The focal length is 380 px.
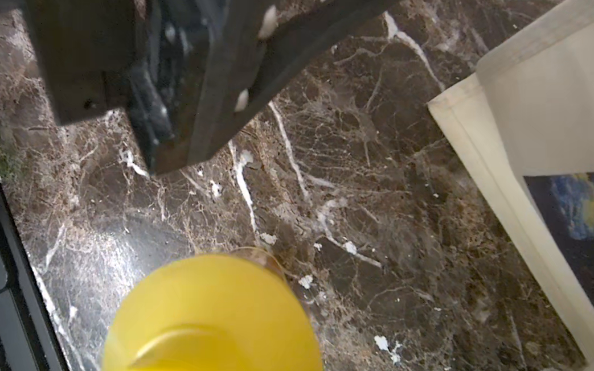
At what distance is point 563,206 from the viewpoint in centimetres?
21.9

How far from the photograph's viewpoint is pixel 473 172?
0.302 metres

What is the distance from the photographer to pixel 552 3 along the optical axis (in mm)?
329

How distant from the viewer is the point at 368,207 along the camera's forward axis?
0.296m

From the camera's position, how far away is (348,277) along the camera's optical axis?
0.947 feet

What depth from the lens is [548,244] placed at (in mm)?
293

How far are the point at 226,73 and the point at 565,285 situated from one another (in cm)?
29.1

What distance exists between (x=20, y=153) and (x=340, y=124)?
0.261 meters

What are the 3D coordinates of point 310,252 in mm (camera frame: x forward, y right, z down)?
(288, 7, 46)

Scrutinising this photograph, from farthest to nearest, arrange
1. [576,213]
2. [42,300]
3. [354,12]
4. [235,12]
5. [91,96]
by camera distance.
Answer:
[42,300] → [576,213] → [354,12] → [91,96] → [235,12]

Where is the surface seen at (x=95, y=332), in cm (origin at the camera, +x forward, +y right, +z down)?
(26.5, -15.3, 10.5)

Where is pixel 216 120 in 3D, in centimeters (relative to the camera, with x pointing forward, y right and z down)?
(8.4, -1.9, -1.4)

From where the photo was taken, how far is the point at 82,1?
6.3 centimetres

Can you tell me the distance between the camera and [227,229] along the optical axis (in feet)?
0.934

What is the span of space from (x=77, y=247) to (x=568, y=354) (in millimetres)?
351

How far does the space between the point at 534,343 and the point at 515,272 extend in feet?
0.146

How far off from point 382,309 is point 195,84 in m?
0.251

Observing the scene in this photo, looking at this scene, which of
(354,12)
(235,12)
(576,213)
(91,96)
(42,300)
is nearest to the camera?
(235,12)

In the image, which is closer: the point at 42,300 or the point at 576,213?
the point at 576,213

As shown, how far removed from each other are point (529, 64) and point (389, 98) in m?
0.111

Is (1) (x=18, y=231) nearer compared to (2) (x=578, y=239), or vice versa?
(2) (x=578, y=239)

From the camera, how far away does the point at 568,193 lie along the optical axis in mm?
213
